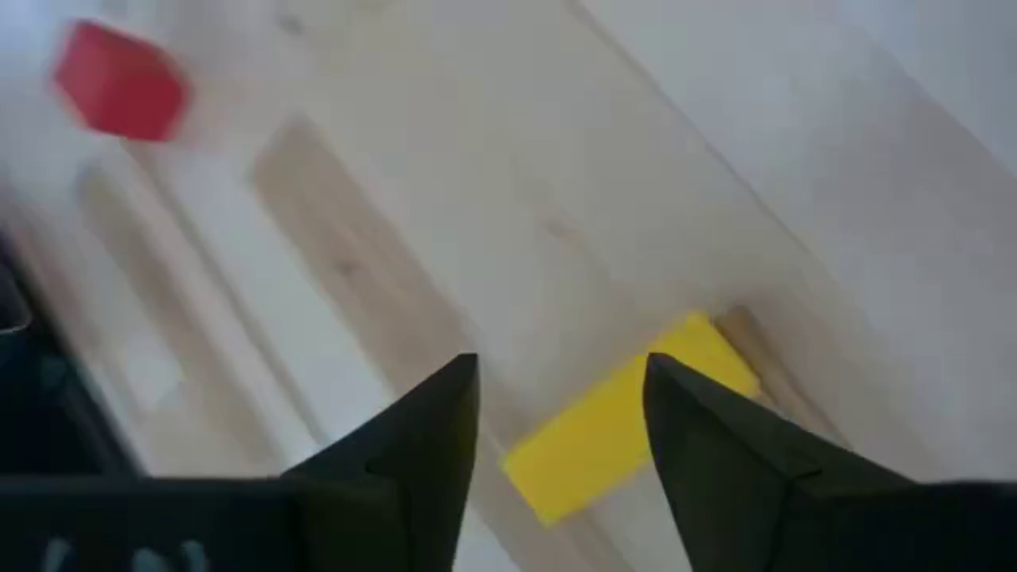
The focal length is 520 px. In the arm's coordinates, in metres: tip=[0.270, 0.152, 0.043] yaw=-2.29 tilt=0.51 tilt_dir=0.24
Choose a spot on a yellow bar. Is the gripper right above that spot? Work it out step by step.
Yellow bar: at (628, 420)
Where the gripper would land: (622, 338)
Gap right in the picture ≈ 0.006 m
Gap up in the picture ≈ -0.020 m
Picture right, in the arm's axes = (cos(yaw), sin(yaw)) = (cos(-2.29), sin(-2.29)) = (-0.659, -0.752)
Picture up, in the arm's axes = (-sin(yaw), cos(yaw)) = (0.752, -0.659)
Move = gap right · picture right + gap up · picture up = 0.006 · (-0.659, -0.752) + (-0.020) · (0.752, -0.659) = (-0.019, 0.009) m
Target = tip + move = (0.270, 0.152) + (-0.019, 0.009) = (0.251, 0.161) m
Distance to move = √((-0.019)² + 0.009²) = 0.021 m
Lined up (within 0.02 m)? 0.021 ≥ 0.02, so no
